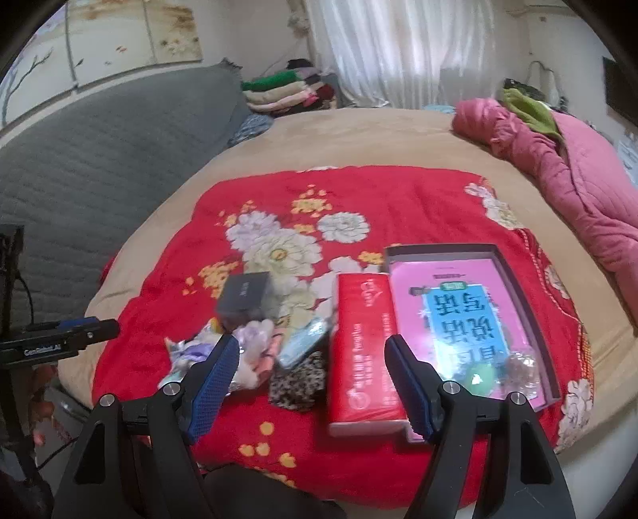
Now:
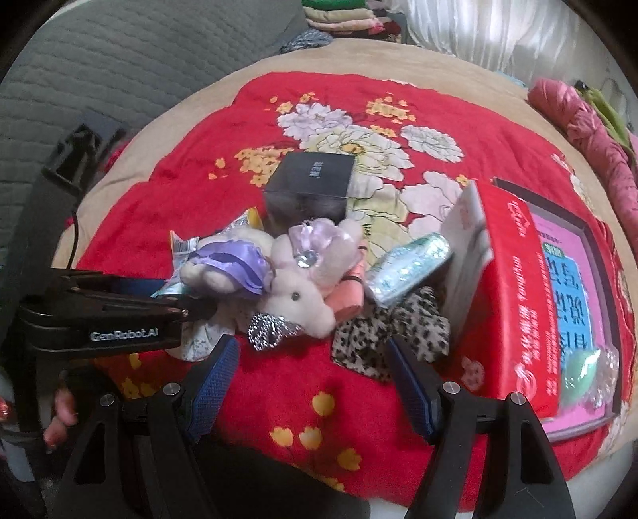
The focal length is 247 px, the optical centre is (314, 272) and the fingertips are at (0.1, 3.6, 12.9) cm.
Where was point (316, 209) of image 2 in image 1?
[250, 314]
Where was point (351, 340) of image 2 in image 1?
[277, 390]
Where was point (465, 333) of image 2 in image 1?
[329, 376]
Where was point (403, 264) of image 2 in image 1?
[296, 341]
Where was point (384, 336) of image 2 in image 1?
[293, 385]
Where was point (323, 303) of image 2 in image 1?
[251, 370]
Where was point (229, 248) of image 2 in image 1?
[200, 349]
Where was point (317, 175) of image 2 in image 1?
[245, 293]
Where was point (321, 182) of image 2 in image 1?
[247, 299]
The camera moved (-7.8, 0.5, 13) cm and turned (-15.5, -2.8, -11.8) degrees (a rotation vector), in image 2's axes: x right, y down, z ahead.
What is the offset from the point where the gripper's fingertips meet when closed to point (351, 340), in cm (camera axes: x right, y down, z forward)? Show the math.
Match in image 1: (277, 390)
Lens distortion: too large to triangulate
Depth ≈ 17.4 cm
Right of the camera = (x - centre x) * depth / focal length = (351 - 314) * 17.4 / 247 = 2.6 cm
Down from the camera = (y - centre y) * depth / focal length = (340 - 272) * 17.4 / 247 = 4.8 cm
Offset = (right, down, depth) - fingertips = (2.6, 4.8, 17.4) - (0.1, 3.6, 12.9) = (2.5, 1.2, 4.5) cm
Between the fingers? no
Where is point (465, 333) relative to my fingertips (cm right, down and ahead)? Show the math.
Match in image 1: (329, 376)
Lens distortion: too large to triangulate
Depth ≈ 12.5 cm
Right of the camera ≈ 9.1 cm
Down from the camera ≈ 3.6 cm
Offset = (right, down, depth) - fingertips = (9.1, 3.6, 12.5) - (0.1, 3.6, 12.9) = (9.0, 0.0, -0.4) cm
Between the fingers? no
